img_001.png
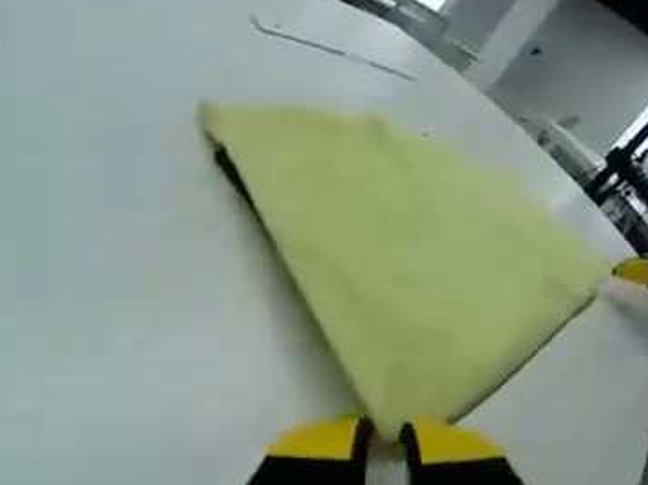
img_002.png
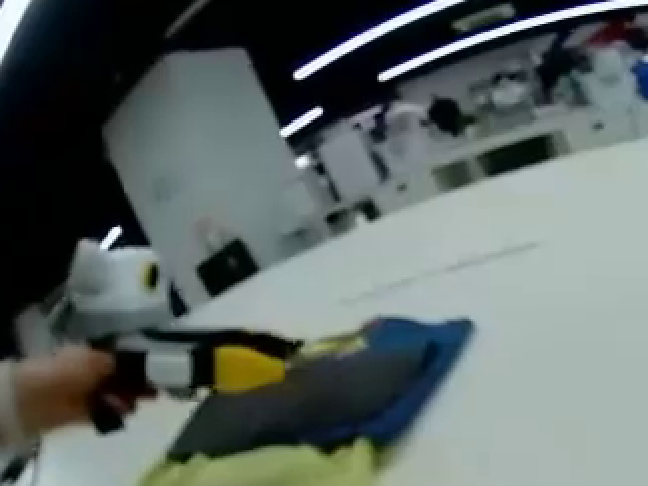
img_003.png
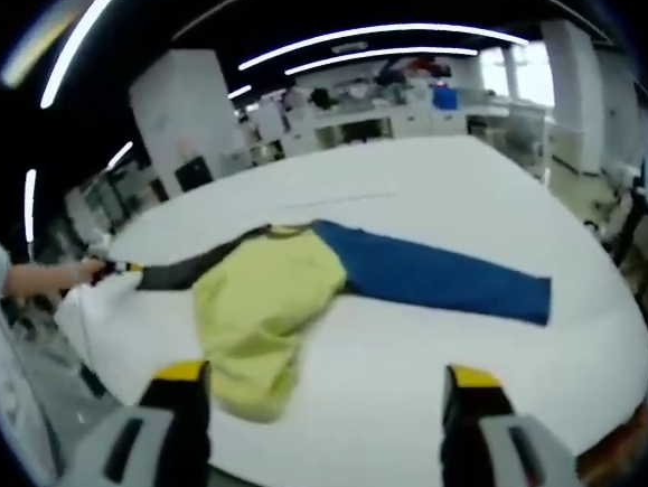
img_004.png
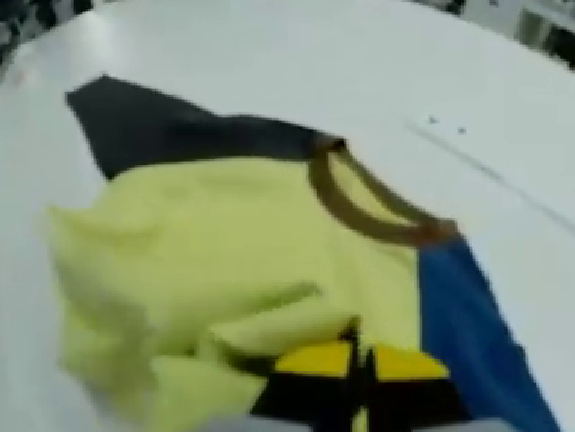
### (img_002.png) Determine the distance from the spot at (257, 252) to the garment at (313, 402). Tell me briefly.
Close to 2823 mm.

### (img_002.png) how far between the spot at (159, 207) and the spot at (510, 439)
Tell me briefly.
Roughly 3408 mm.

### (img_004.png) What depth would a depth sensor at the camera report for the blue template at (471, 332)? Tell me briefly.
Approximately 164 mm.

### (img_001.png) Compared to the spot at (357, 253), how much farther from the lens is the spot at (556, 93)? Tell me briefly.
3865 mm, approximately.

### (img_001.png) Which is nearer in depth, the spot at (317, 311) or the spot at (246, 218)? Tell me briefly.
Looks like the spot at (317, 311).

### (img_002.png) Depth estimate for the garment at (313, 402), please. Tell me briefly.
Estimated at 338 mm.

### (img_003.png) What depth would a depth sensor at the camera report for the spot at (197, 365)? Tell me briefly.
The depth is 86 mm.

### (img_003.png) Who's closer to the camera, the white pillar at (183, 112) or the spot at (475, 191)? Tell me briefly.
Should be the spot at (475, 191).

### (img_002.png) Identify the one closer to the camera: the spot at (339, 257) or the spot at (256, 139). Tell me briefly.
The spot at (339, 257), I think.

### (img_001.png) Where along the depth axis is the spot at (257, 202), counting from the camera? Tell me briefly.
Roughly 184 mm from the viewpoint.

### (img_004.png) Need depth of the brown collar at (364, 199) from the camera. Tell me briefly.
Close to 238 mm.

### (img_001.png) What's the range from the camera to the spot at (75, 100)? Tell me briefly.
The spot at (75, 100) sits about 180 mm away.

